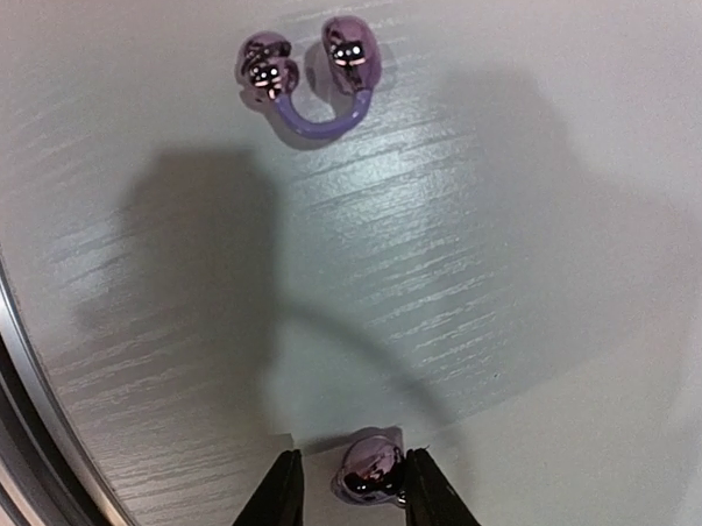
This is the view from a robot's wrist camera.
Operator: Between the looped purple earbud at x=351, y=55 and the shiny purple bud at x=370, y=464, how far is it? Report lengths in millimeters. Leave out the unit.
Robot: 97
Operator: Am I right that the looped purple earbud at x=351, y=55 is closer to the camera than the spot at pixel x=160, y=418, or not? Write 1 for yes and 0 for no.
Robot: 1
Operator: The spot at pixel x=151, y=306 to the spot at pixel x=392, y=376, how far? Report lengths in millimeters. Leave out the unit.
Robot: 64
Operator: Is the spot at pixel x=498, y=433 more remote from the camera than the spot at pixel x=151, y=306? Write 1 for yes and 0 for no.
Robot: 1
Operator: Report the depth value at the shiny purple bud at x=370, y=464. Report lengths in millimeters. Leave out the unit.
Robot: 95
